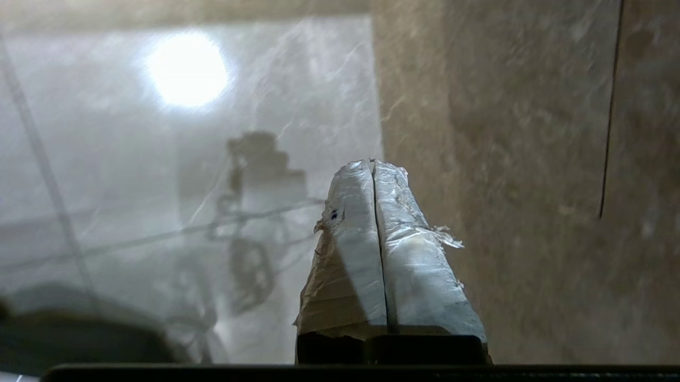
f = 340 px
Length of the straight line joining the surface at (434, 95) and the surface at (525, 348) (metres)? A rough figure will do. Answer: My estimate is 0.36 m.
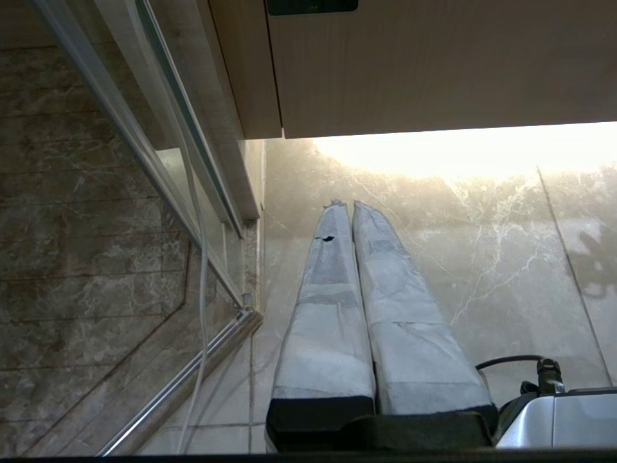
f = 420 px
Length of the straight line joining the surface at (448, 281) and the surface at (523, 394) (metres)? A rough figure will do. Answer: My estimate is 0.29 m.
